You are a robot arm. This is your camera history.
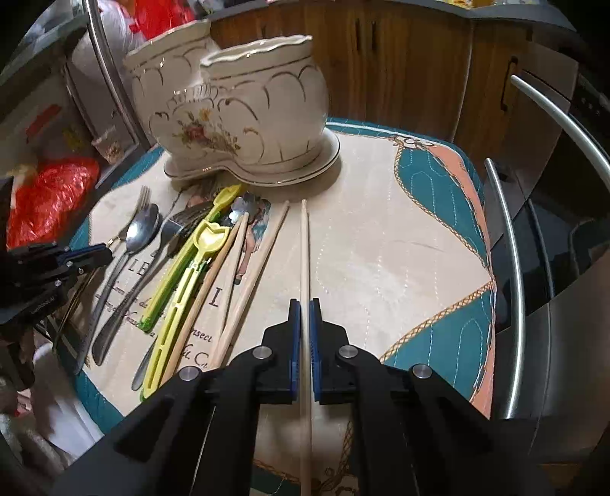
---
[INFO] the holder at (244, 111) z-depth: 123 millimeters
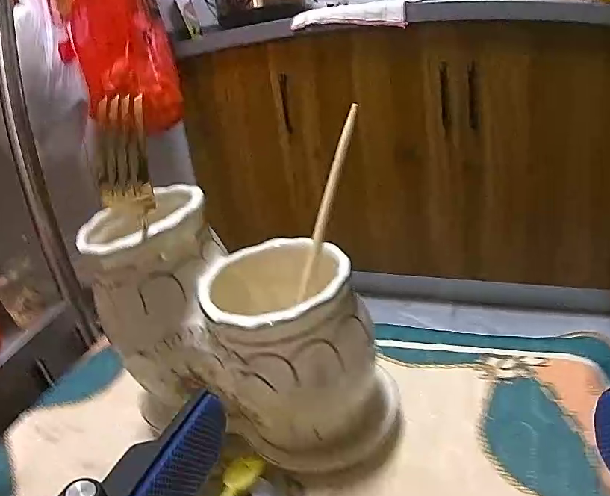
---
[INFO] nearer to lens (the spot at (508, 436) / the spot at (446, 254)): The spot at (508, 436)
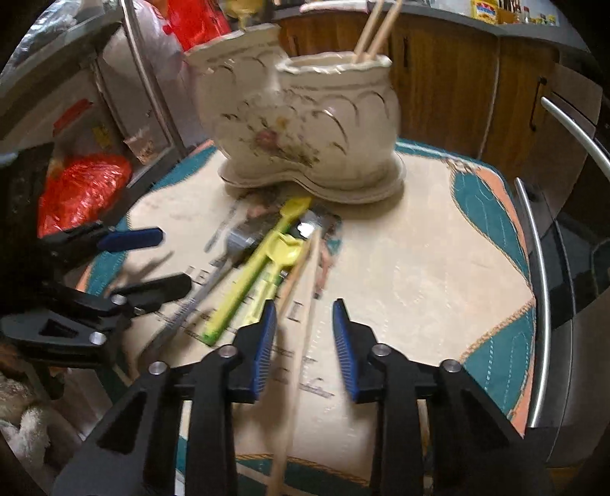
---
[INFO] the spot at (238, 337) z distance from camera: 92 millimeters
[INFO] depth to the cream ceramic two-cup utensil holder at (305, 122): 136 millimeters
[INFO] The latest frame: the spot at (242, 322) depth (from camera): 147 millimeters
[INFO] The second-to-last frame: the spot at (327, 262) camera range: 249 millimeters
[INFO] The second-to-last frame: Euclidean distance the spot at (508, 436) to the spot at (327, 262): 151 millimeters
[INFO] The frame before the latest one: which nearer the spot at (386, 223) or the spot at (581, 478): The spot at (581, 478)
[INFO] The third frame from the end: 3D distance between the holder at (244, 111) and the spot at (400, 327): 156 millimeters
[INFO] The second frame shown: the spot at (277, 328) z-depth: 204 millimeters
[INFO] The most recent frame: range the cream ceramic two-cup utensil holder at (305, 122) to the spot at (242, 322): 137 millimeters
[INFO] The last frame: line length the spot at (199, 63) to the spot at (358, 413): 250 millimeters
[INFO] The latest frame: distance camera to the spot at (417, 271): 148 millimeters
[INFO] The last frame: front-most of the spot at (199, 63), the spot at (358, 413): The spot at (358, 413)
